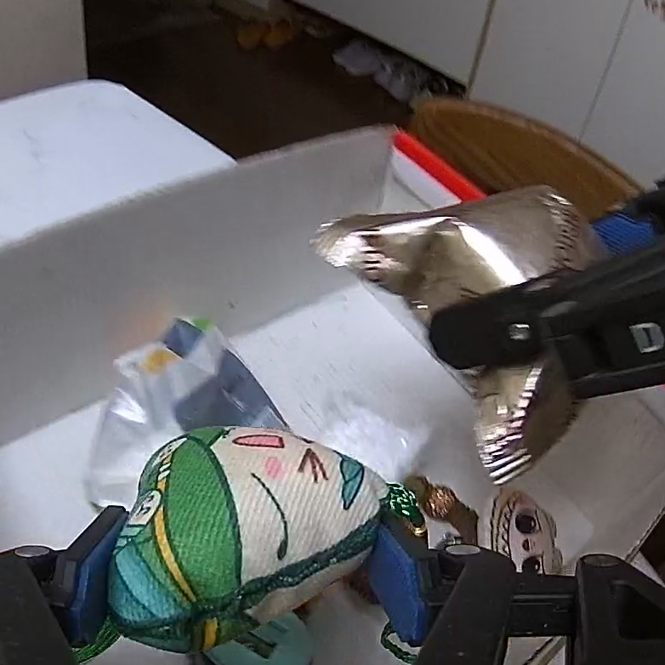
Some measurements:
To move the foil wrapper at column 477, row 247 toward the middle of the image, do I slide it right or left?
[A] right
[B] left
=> B
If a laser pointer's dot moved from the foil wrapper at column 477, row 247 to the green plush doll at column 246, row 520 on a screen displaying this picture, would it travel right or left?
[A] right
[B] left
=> B
